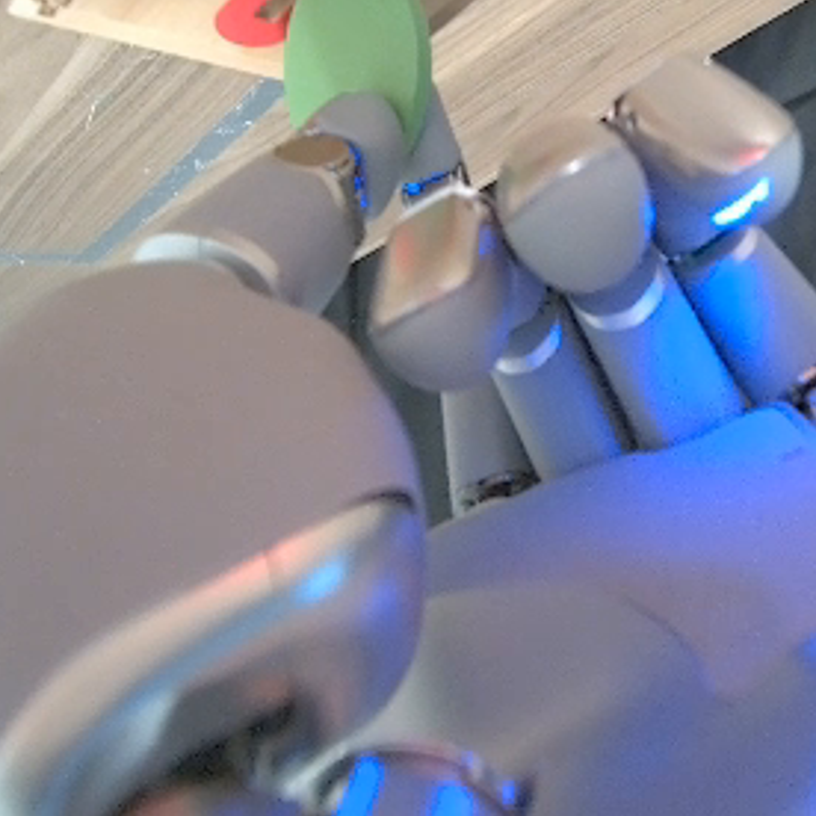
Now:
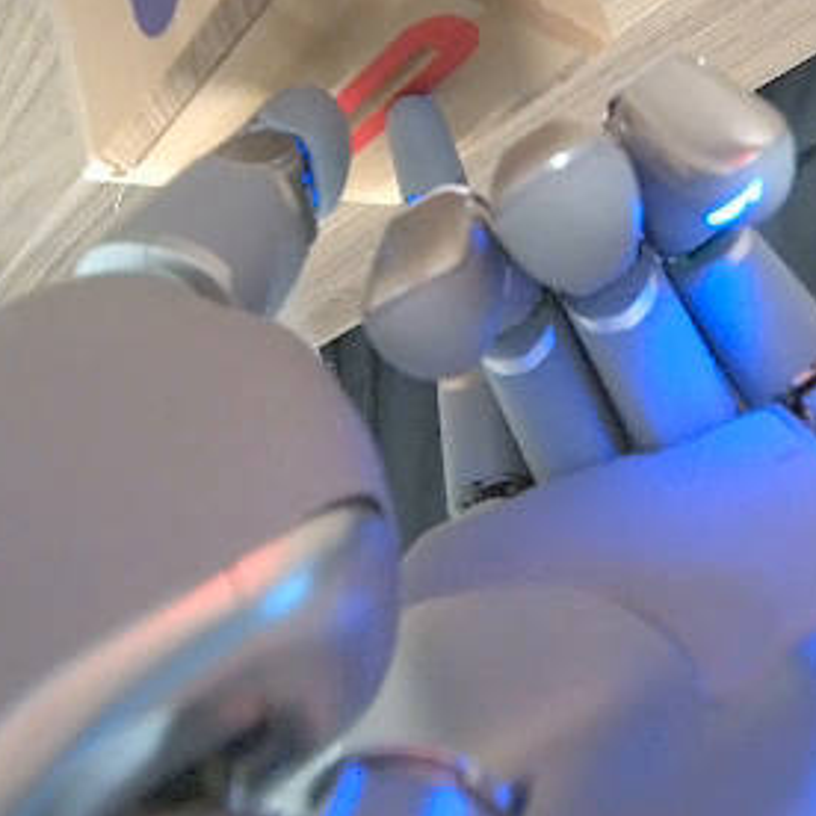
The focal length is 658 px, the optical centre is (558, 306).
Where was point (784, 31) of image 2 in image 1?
out of view
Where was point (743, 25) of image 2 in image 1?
out of view
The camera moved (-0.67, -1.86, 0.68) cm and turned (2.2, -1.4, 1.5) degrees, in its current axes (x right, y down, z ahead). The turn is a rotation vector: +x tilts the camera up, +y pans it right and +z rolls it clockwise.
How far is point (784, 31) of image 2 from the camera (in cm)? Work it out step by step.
Same point in image 1: out of view, so can't triangulate
Estimated depth ≈ 39.5 cm
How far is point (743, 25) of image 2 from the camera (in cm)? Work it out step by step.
Same point in image 1: out of view, so can't triangulate
Estimated depth ≈ 37.1 cm
